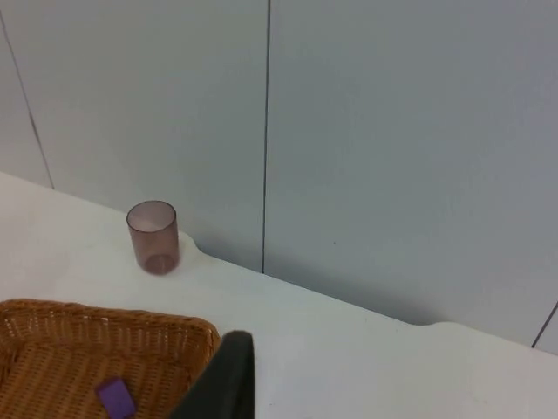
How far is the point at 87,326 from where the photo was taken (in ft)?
2.22

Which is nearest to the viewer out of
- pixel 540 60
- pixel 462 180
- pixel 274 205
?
pixel 540 60

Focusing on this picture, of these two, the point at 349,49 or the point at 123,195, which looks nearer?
the point at 349,49

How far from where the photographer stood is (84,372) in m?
0.67

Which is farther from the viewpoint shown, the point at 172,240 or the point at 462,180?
the point at 172,240

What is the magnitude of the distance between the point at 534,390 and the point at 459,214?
258 millimetres

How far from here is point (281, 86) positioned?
2.089 ft

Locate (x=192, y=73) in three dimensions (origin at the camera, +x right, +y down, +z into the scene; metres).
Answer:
(-0.109, -0.192, 0.679)

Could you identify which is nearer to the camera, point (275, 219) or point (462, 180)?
point (462, 180)

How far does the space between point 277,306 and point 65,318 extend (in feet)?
0.94

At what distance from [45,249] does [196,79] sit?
15.14 inches

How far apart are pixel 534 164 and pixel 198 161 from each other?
441 mm

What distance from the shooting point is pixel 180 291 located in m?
0.79

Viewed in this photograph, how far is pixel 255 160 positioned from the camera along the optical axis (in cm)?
72.9

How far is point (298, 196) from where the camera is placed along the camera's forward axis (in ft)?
2.43

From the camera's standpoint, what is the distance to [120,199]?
91.0 centimetres

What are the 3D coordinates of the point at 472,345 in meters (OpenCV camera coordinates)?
(0.271, 0.168, 0.747)

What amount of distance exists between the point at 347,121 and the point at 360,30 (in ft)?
0.36

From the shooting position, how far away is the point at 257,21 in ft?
1.96

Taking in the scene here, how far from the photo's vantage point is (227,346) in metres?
0.11

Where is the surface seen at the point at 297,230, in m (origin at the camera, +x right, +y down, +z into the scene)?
(0.029, 0.008, 0.783)

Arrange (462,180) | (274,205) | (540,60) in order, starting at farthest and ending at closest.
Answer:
(274,205) → (462,180) → (540,60)

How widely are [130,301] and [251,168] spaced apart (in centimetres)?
26.2
